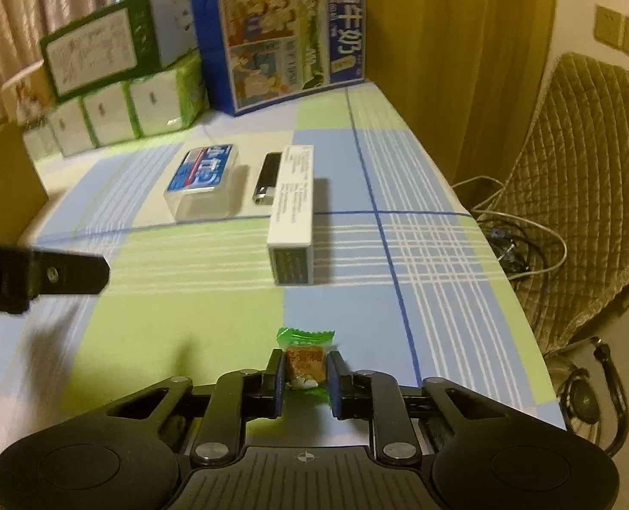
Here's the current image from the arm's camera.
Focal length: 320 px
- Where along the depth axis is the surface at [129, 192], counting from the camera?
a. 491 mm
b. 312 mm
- b
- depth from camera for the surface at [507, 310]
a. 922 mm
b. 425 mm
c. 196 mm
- c
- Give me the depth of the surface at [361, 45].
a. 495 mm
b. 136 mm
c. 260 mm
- a
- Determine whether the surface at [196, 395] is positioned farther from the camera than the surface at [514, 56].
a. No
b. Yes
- a
